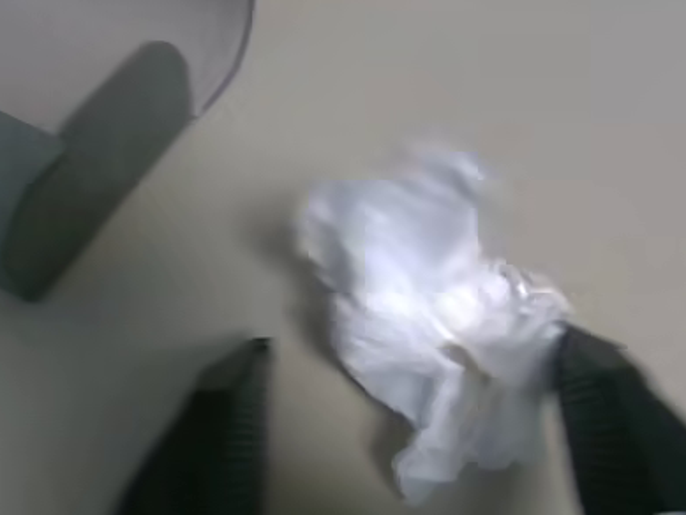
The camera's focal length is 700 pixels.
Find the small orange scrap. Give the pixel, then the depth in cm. This image doesn't seem to have a small orange scrap in it.
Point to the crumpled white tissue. (x=427, y=313)
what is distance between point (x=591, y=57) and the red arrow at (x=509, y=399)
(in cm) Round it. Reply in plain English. There isn't a red arrow in this view.
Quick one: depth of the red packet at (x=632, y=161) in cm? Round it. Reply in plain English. There isn't a red packet in this view.
